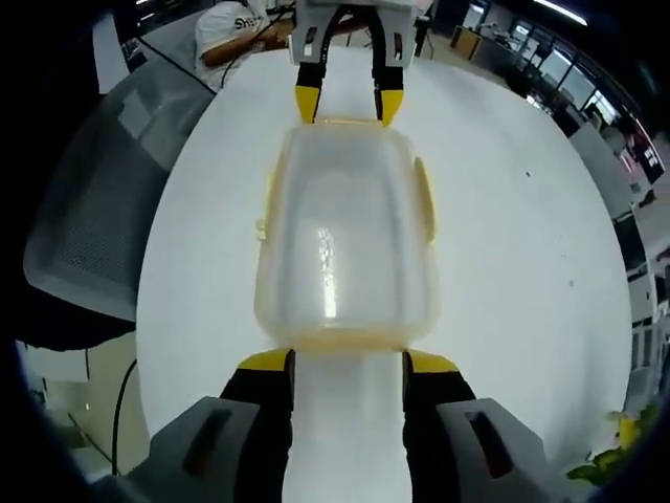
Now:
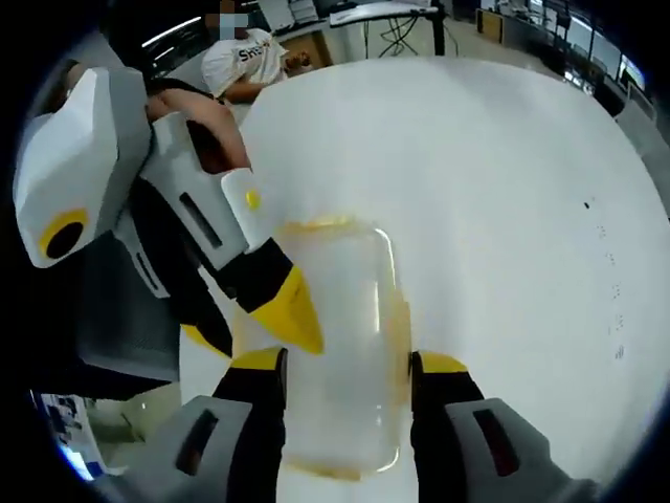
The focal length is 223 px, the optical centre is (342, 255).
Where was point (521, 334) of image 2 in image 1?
[487, 243]
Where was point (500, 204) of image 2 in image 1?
[459, 156]
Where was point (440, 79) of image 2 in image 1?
[413, 72]
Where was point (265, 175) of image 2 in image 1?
[257, 113]
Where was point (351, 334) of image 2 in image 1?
[347, 229]
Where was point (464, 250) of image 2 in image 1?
[434, 178]
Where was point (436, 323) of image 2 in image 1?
[419, 223]
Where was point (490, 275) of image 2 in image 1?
[455, 197]
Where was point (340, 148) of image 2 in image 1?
[330, 101]
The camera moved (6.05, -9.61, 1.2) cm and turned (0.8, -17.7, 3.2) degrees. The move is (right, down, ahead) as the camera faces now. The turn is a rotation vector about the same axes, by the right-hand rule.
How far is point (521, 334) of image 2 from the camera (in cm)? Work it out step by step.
Same point in image 1: (487, 243)
Lens distortion: too large to triangulate
Estimated depth: about 14.7 cm
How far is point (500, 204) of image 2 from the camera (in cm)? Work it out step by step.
Same point in image 1: (459, 156)
Lens distortion: too large to triangulate
Estimated depth: about 19.6 cm
